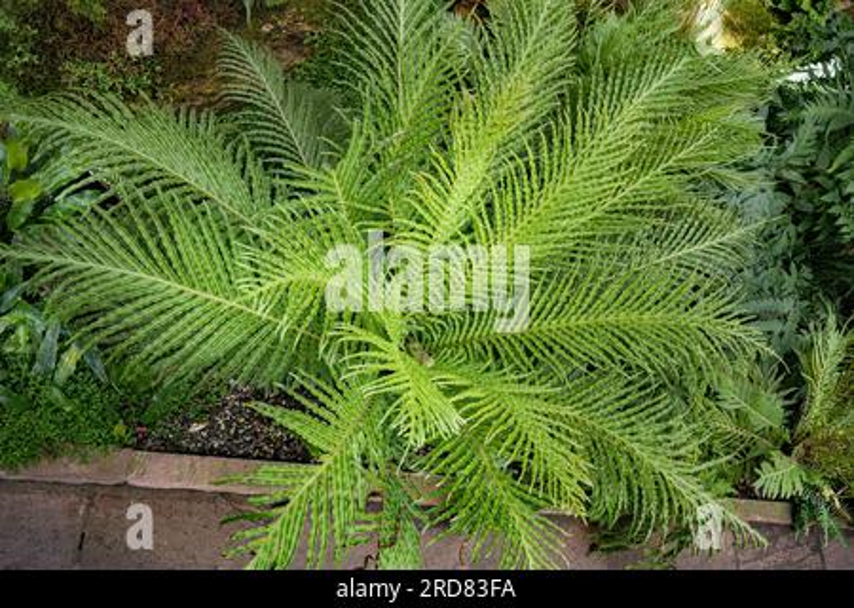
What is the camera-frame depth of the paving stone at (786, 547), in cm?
252.5
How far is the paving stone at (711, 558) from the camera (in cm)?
245.1
